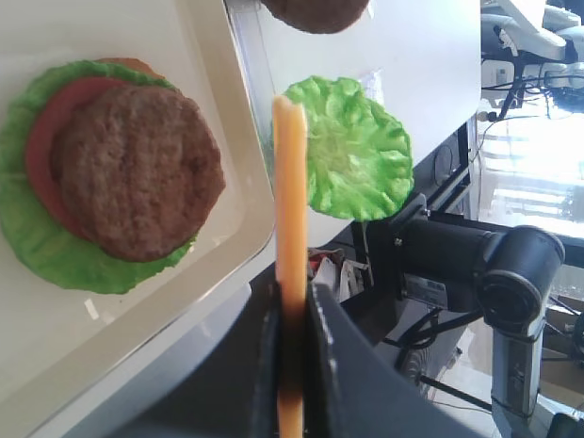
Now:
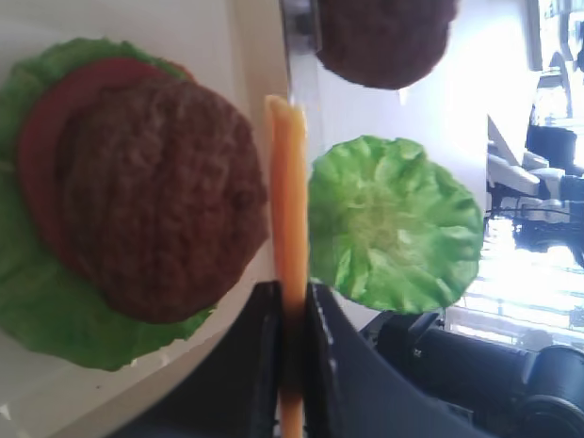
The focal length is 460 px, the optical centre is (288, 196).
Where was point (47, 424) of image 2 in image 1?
[90, 327]
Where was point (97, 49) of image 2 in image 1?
[63, 75]
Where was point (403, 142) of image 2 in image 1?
[344, 81]
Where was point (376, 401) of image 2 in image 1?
on the gripper
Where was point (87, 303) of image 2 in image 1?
[95, 254]
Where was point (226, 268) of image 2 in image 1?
[193, 216]
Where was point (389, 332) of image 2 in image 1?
[374, 226]
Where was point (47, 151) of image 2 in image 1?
[43, 163]
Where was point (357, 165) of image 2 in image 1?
[311, 102]
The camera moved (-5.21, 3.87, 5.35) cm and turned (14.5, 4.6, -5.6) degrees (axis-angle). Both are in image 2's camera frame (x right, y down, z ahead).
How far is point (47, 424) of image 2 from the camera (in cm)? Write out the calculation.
Match in image 1: (90, 327)
Lens distortion: small
With the camera's turn undone = (90, 327) rotated by (-14.5, -4.6, 5.6) degrees = (-1, 449)
Parallax in x = -1 - 47 = -48 px
Pixels from centre = -1 - 288 = -289 px
Depth = (focal length * move right - pixels from centre * move ahead) / parallax = (460 * (-5.21) - (-289) * 5.35) / (-48) = (-2396.6 - (-1546.15)) / (-48) = -850.45 / (-48) = 17.7 cm
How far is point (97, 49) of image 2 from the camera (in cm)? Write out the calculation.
Match in image 1: (63, 75)
Lens distortion: small
With the camera's turn undone = (63, 75) rotated by (-14.5, -4.6, 5.6) degrees = (33, 168)
Parallax in y = 168 - 49 = 119 px
Pixels from centre = 168 - 196 = -28 px
Depth = (focal length * move down - pixels from centre * move ahead) / parallax = (460 * 3.87 - (-28) * 5.35) / 119 = (1780.2 - (-149.8)) / 119 = 1930 / 119 = 16.2 cm
